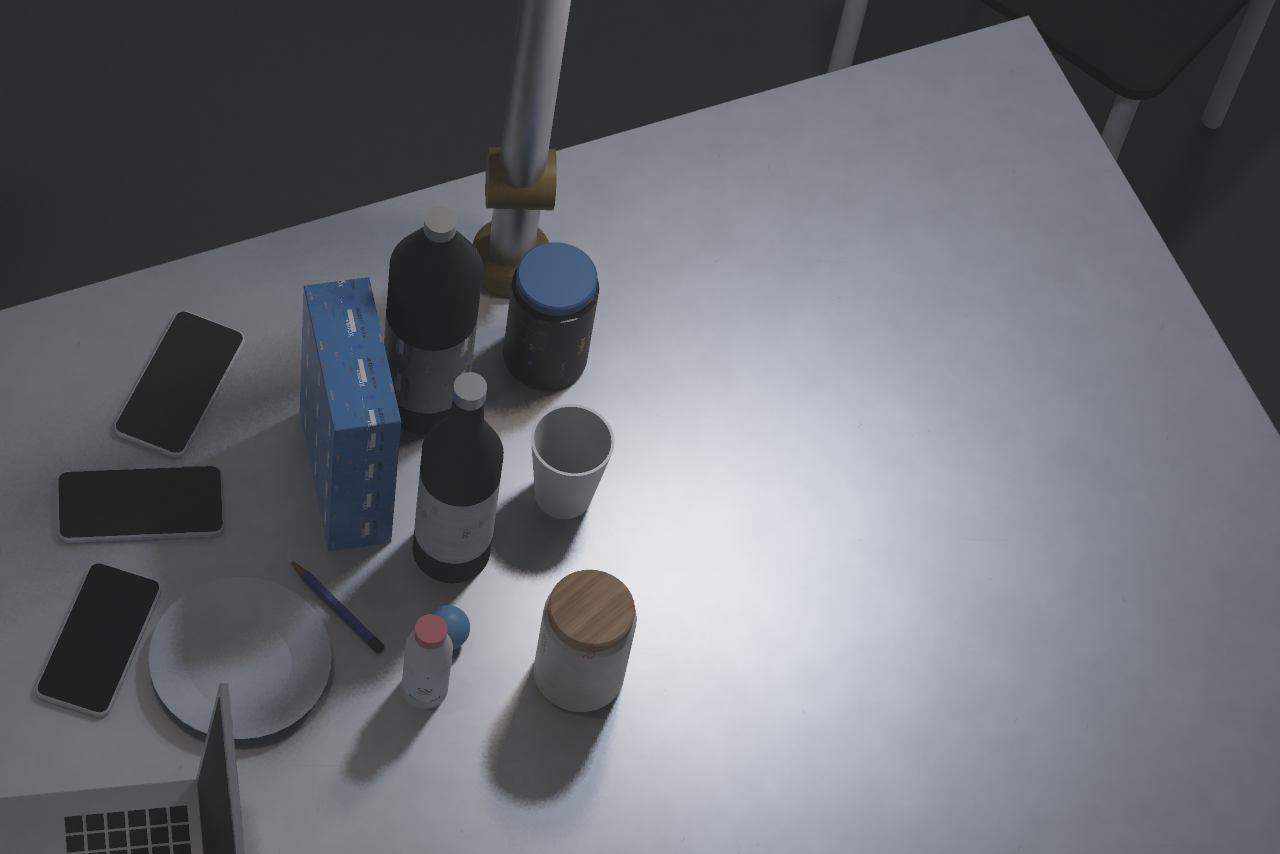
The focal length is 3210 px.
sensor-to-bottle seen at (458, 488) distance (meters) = 3.0
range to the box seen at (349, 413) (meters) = 2.9
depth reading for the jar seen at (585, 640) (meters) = 2.9
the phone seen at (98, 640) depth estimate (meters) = 3.0
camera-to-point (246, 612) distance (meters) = 3.1
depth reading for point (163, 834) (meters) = 2.9
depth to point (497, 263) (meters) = 3.3
